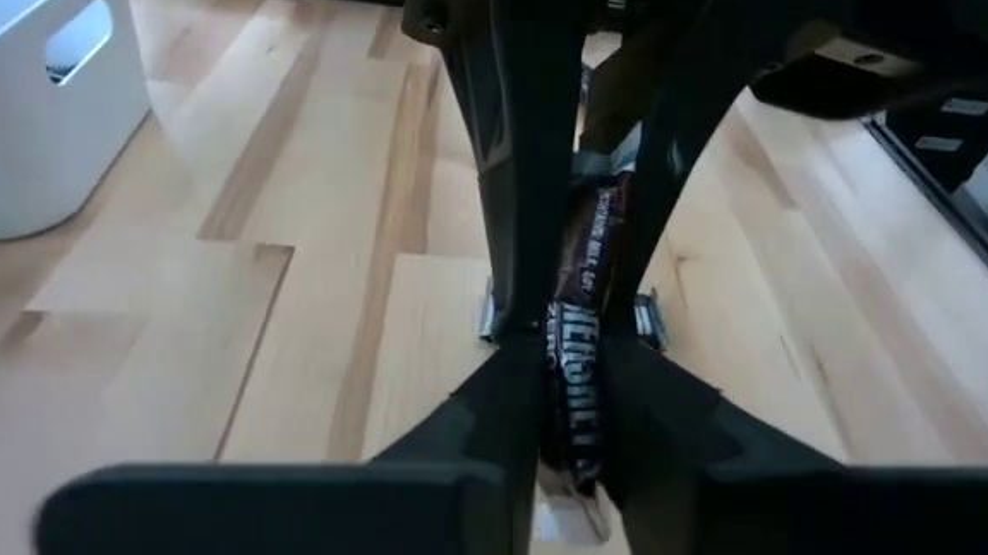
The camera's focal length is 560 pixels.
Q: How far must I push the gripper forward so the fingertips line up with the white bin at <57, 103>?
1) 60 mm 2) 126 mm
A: 2
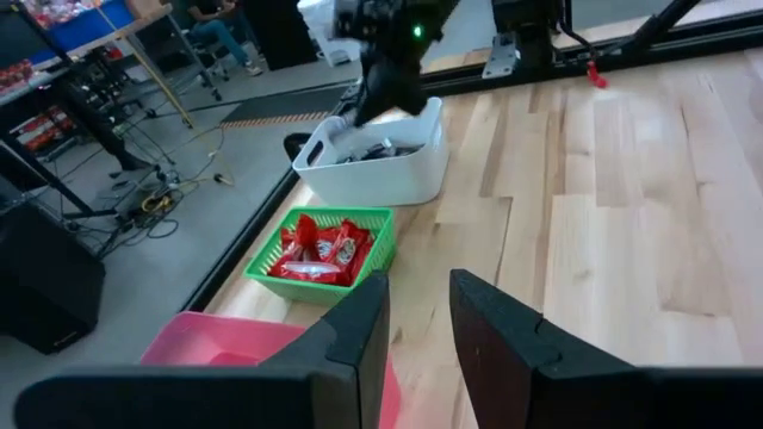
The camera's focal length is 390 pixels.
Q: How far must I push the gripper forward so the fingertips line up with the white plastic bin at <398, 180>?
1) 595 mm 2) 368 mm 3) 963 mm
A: 2
